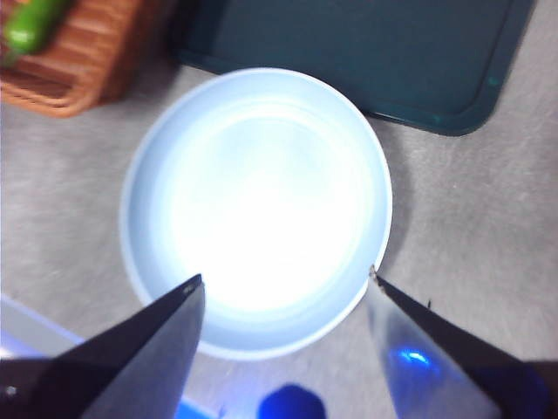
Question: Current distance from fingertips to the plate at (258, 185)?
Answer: about 18.4cm

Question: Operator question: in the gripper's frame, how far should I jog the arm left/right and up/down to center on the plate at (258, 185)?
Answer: left by 2.2cm, down by 2.0cm

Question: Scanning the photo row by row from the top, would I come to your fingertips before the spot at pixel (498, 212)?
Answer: no

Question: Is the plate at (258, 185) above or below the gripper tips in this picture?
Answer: above

